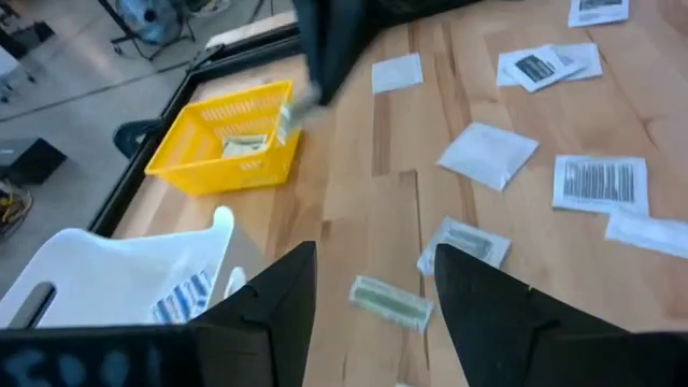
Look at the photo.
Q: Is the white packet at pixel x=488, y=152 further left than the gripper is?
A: No.
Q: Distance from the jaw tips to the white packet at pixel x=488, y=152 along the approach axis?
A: Roughly 7.8 in ahead of the tips.
